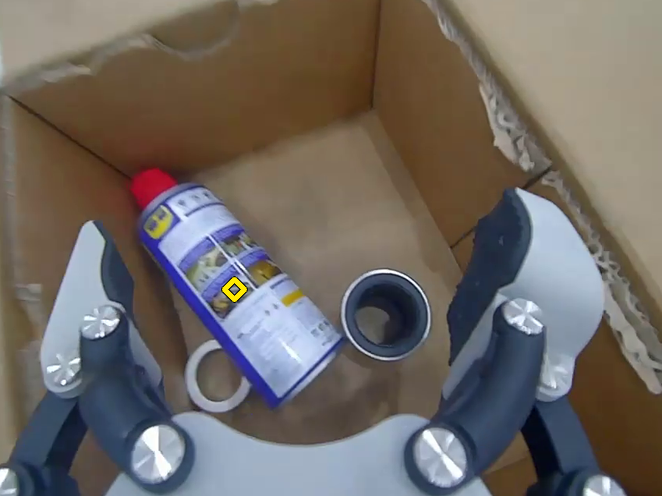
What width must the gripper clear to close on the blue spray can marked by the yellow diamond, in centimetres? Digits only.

5.8

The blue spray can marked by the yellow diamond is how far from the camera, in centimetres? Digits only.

23.1

